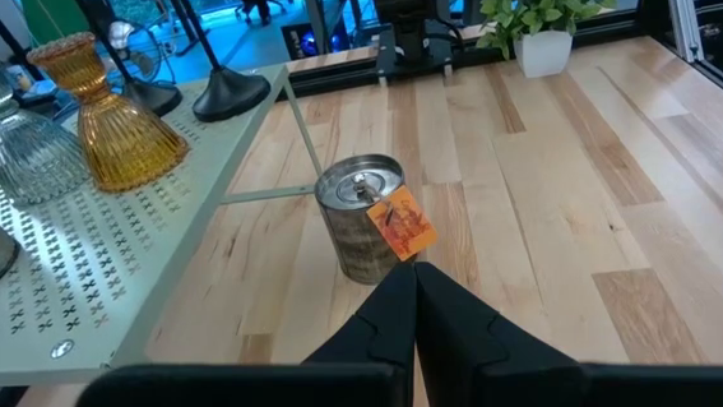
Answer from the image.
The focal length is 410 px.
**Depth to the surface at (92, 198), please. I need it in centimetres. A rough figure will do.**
29

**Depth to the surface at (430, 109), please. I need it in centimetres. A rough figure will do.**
61

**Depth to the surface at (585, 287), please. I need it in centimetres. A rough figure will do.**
32

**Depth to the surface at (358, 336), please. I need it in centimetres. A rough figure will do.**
7

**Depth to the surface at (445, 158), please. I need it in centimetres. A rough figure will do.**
50

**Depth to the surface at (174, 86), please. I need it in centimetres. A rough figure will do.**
41

